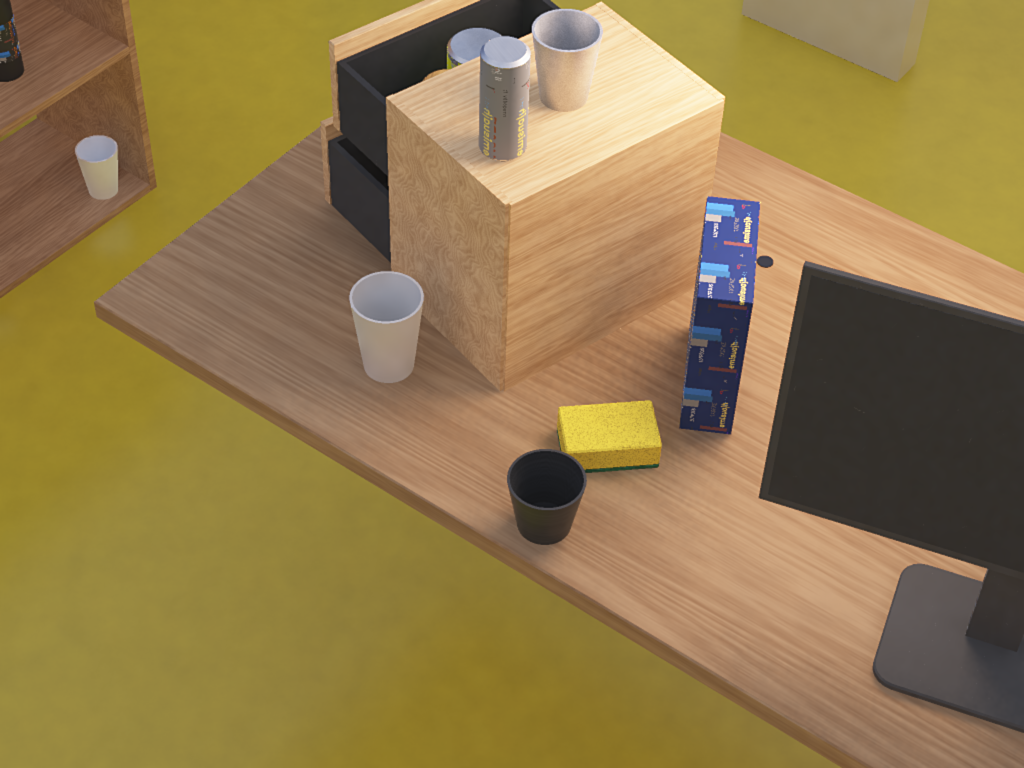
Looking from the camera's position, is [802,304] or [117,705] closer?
[802,304]

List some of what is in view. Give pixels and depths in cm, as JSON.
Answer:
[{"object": "cup", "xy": [565, 57], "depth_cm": 203.8}]

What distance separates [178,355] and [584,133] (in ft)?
1.854

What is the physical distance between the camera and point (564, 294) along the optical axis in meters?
2.167

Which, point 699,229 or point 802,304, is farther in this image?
point 699,229

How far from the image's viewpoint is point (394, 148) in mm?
2156

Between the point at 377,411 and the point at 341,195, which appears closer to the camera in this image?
the point at 377,411

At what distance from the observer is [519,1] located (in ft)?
7.680

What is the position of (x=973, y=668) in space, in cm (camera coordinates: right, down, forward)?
(48.1, 29.6, 195.1)

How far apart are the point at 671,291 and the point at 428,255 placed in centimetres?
31.5

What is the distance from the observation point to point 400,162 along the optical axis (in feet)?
7.084

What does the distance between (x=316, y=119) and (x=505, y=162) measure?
1.698 m

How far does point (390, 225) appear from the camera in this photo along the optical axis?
88.88 inches

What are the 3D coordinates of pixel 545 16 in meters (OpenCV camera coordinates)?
(0.037, -0.408, 2.077)

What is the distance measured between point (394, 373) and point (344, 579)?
0.792 metres

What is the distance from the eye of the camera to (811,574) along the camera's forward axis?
6.696 ft

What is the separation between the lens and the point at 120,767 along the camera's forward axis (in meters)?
2.682

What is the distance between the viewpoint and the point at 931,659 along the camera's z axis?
1957mm
